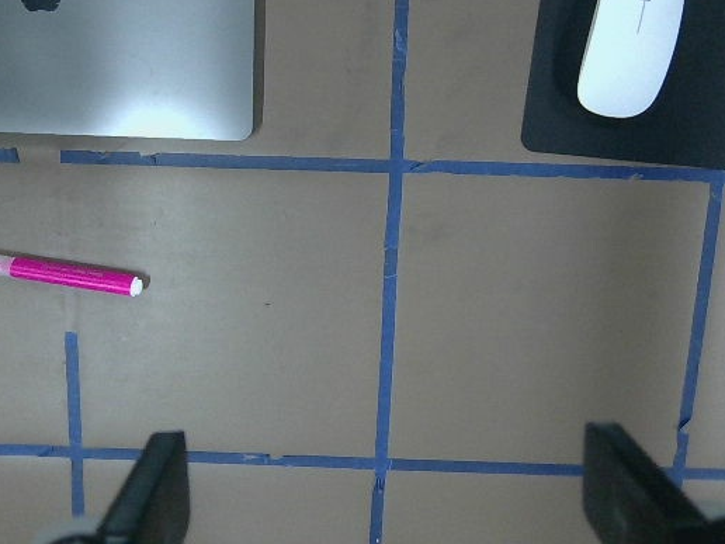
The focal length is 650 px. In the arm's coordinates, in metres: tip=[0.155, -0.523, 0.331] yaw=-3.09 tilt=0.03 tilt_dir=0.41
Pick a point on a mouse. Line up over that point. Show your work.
Mouse: at (634, 33)
Where the gripper would land: (362, 237)
Offset right in the picture ≈ 0.187 m
Offset up in the picture ≈ 0.143 m
Picture right, in the arm's axes = (cos(yaw), sin(yaw)) = (cos(-3.09), sin(-3.09)) = (-0.999, -0.052)
Picture up, in the arm's axes = (-sin(yaw), cos(yaw)) = (0.052, -0.999)
Move = offset right × picture right + offset up × picture up = 0.187 × (-0.999, -0.052) + 0.143 × (0.052, -0.999) = (-0.179, -0.153) m
Target = tip + move = (0.155, -0.523) + (-0.179, -0.153) = (-0.024, -0.676) m
Length of the move = √((-0.179)² + (-0.153)²) = 0.235 m
Lined up before the move (within 0.02 m)? 0.235 ≥ 0.02, so no
